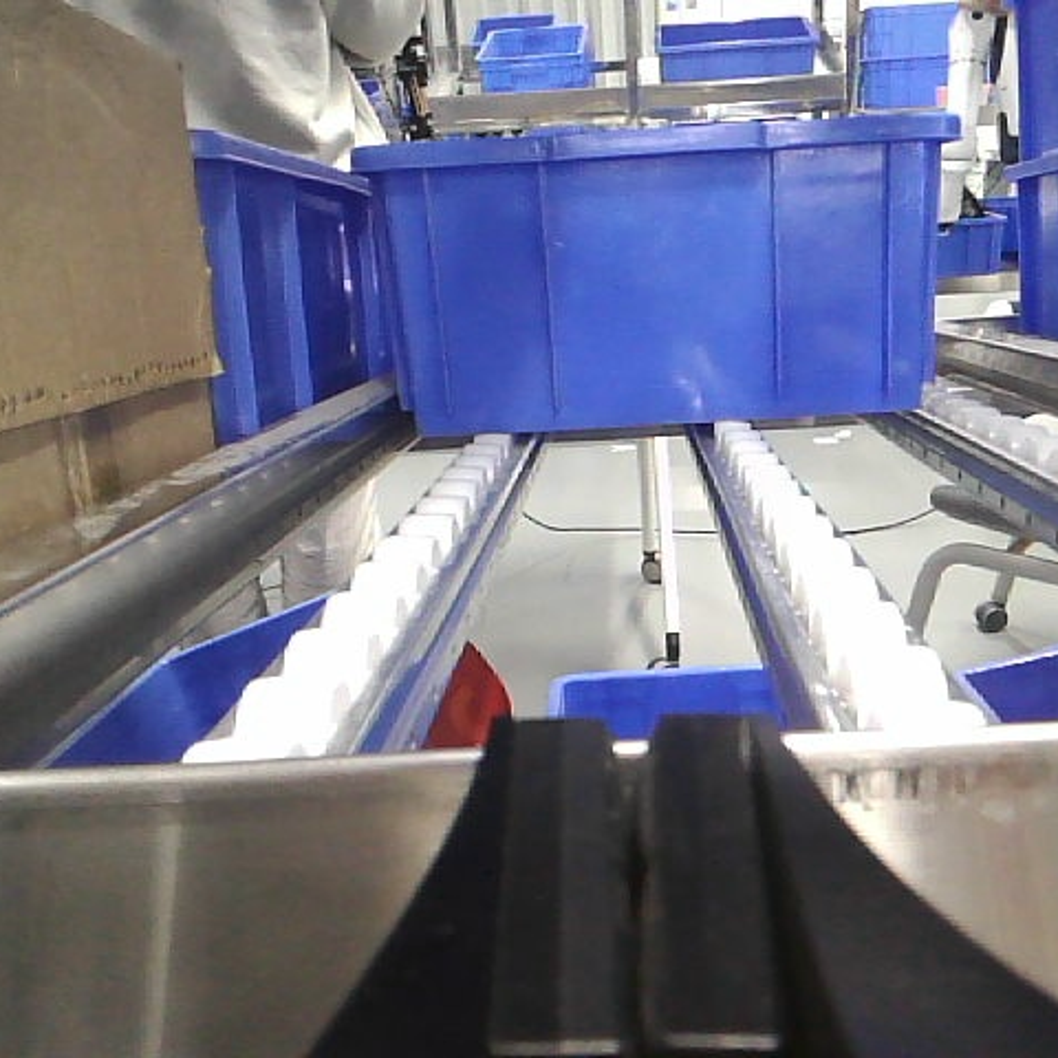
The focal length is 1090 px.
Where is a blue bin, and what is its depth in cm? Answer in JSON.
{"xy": [635, 276], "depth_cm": 67.1}
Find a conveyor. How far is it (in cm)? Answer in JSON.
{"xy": [162, 909], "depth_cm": 18.5}
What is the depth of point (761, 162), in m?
0.648
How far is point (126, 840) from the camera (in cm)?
18.7
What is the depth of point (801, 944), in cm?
7.6
